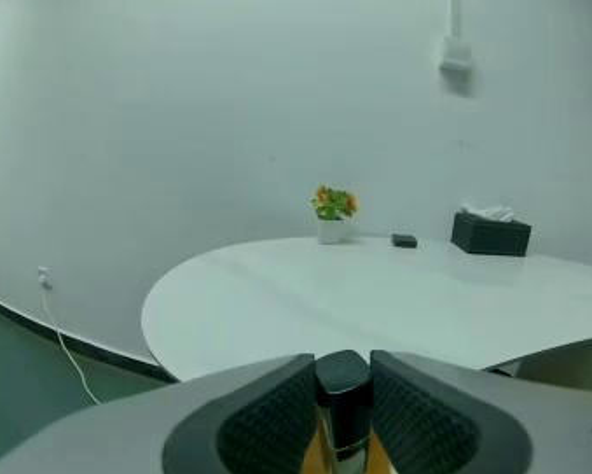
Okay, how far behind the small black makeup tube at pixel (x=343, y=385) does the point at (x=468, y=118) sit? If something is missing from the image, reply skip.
roughly 21.3 inches
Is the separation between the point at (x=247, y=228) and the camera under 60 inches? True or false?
true
